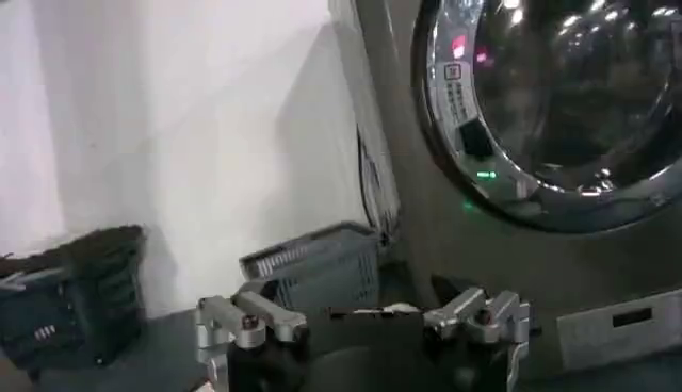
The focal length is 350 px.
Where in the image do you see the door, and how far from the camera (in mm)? column 554, row 108, 580 mm
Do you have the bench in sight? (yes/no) no
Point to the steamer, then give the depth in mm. steamer not visible
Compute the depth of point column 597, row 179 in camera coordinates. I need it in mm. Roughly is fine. 578
